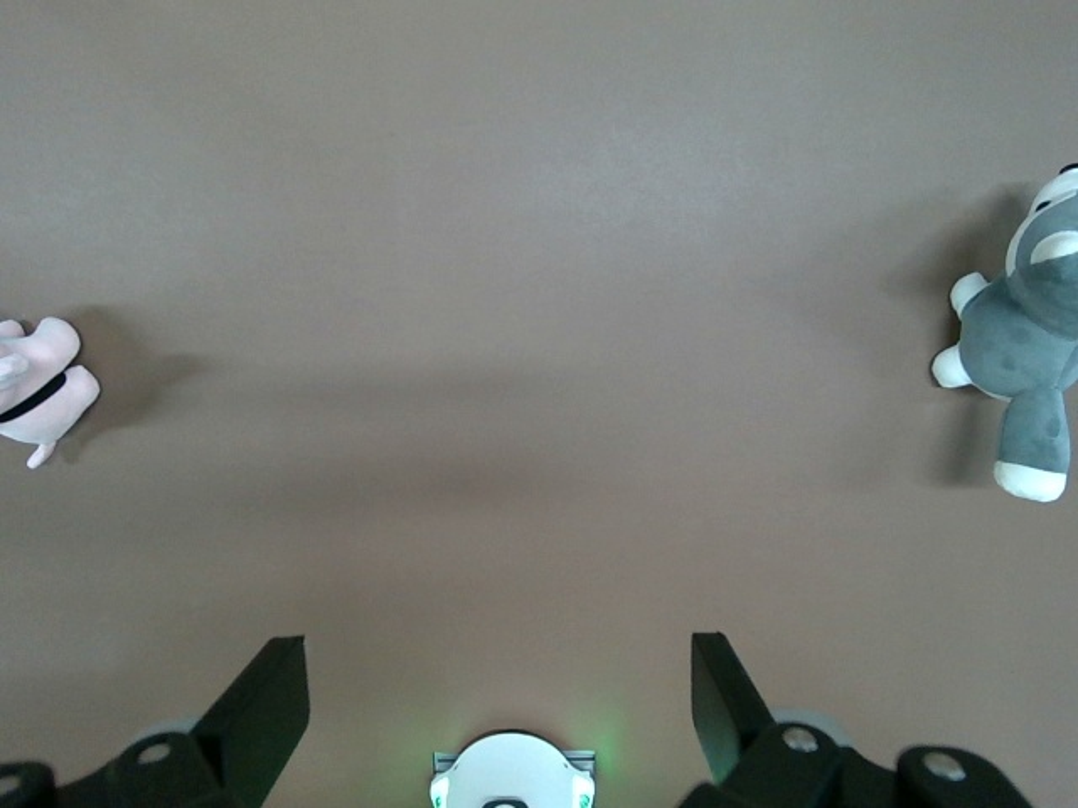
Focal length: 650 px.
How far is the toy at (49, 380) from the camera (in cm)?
64.1
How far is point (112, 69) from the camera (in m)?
0.591
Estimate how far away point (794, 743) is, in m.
0.102
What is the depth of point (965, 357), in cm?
60.8
